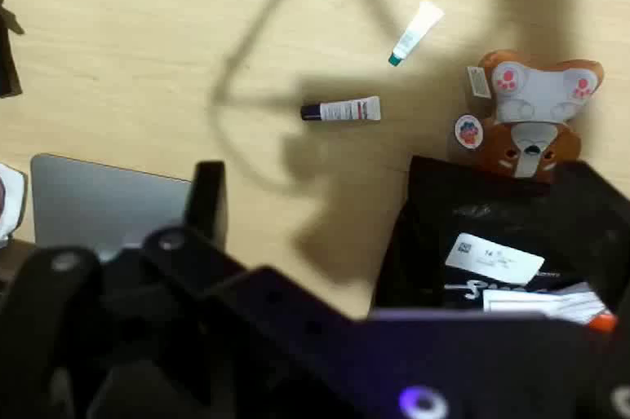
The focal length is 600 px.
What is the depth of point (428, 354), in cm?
8.6
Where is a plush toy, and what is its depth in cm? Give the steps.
Position in the image: (542, 94)
Endpoints: (527, 178), (542, 66)
Apparent size = sqrt((542 - 527)^2 + (178 - 66)^2) = 113 px
Real size ≈ 11.2 cm
Depth = focal length * real size / apparent size = 600 * 11.2 / 113 = 59.5 cm
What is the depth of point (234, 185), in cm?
71.3
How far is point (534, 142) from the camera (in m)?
0.559
